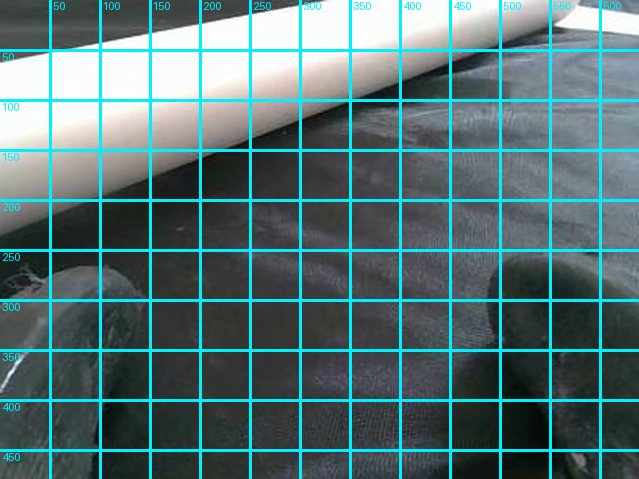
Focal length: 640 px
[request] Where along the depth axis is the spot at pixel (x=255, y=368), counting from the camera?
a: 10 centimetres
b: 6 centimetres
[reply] a
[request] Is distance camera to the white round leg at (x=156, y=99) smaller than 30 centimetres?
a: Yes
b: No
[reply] a
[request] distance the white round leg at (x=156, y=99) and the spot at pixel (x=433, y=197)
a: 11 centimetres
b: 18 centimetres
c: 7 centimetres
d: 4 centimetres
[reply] c
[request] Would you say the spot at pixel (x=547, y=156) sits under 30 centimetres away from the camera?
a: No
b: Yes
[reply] b
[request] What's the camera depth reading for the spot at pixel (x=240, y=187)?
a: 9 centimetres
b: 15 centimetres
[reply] b
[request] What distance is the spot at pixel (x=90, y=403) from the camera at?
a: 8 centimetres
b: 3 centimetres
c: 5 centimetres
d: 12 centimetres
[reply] a
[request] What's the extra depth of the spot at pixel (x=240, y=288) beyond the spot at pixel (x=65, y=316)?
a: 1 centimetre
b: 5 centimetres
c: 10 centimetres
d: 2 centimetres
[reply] b
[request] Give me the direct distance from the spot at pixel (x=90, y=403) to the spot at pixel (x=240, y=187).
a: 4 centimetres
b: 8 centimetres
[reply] b
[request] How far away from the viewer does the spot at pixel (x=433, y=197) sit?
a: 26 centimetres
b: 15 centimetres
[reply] b
